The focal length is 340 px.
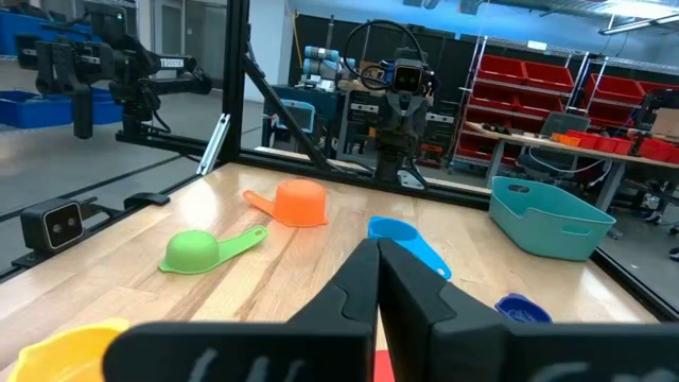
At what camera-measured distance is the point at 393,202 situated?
2.228ft

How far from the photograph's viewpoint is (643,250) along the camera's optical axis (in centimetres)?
281.4

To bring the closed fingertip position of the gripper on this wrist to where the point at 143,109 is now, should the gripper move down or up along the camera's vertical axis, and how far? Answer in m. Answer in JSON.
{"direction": "up", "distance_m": 0.208}

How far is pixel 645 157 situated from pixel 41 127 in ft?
17.736

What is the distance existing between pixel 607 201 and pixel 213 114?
4.686 metres

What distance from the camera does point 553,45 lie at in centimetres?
424.8

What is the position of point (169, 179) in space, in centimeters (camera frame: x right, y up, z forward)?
(-139.2, 10.4, 275.5)

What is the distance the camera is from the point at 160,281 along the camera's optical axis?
13.83 inches

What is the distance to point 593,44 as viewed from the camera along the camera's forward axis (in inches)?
164.78

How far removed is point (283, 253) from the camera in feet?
1.448

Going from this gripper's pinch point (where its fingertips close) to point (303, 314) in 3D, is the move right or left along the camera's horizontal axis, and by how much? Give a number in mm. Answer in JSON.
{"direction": "left", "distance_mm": 17}

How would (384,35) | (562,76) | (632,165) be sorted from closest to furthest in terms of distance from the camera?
1. (632,165)
2. (562,76)
3. (384,35)

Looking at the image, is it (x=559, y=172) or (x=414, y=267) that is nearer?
(x=414, y=267)

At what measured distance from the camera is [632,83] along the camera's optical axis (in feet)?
12.000

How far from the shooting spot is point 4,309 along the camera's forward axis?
28.8 cm

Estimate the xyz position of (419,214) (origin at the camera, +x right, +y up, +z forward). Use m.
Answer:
(0.144, -0.041, 0.634)

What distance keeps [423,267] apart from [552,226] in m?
0.530

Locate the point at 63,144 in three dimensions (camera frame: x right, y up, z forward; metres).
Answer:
(-2.573, 0.442, 3.133)

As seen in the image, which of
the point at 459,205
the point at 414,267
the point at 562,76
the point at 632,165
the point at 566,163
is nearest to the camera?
the point at 414,267

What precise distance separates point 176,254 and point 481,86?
4126mm

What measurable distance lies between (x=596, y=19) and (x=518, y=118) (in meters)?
1.779

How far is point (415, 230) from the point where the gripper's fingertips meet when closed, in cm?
36.8

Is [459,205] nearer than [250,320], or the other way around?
[250,320]

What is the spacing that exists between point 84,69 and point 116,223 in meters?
0.411

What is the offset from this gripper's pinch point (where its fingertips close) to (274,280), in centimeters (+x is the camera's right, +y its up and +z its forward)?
(-8.6, -8.0, 27.4)

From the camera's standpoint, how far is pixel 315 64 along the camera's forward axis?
2750 millimetres

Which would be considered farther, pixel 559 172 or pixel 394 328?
pixel 559 172
